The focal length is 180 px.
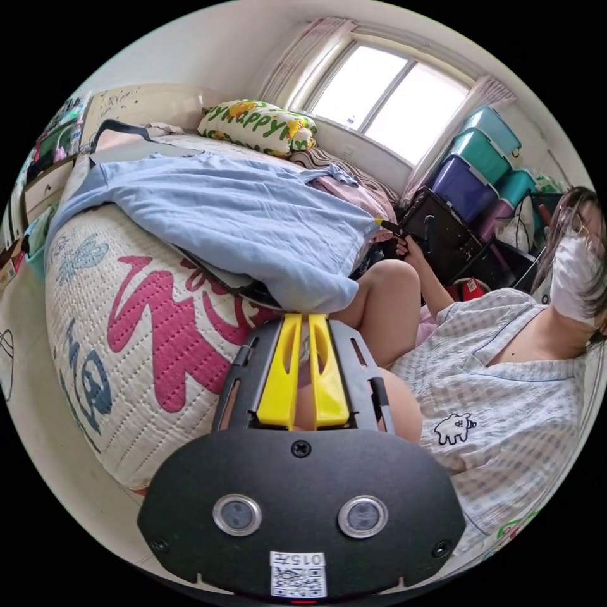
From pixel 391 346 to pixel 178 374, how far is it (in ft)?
1.38

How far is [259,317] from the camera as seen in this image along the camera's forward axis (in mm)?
145

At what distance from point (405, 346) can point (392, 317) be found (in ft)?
0.27

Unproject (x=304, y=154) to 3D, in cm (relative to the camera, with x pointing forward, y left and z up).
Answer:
(112.8, 1.5, 125.6)

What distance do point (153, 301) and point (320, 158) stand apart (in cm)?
159.4

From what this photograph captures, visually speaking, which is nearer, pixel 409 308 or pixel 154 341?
pixel 154 341

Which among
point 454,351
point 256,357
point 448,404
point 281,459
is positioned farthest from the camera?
point 454,351

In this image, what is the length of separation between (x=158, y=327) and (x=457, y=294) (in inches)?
47.24

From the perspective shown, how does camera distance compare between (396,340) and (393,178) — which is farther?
(393,178)

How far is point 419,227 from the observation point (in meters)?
0.89

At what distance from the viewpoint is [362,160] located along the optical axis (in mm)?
1224

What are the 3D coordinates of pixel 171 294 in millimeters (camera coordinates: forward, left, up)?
(115, 105, 11)

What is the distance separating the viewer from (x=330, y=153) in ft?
4.15

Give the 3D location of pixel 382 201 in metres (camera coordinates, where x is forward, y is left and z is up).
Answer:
(0.855, -0.438, 0.614)

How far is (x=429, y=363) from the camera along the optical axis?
298mm

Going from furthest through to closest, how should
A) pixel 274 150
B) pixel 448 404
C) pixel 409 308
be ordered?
pixel 274 150, pixel 409 308, pixel 448 404

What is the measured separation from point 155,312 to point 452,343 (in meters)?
0.45

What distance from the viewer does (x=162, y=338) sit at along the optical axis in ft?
0.31

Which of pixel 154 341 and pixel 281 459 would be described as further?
pixel 154 341

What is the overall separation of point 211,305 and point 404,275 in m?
0.39

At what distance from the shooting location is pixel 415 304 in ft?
1.24

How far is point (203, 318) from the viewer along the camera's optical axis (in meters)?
0.12

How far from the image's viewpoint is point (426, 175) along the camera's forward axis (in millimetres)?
912
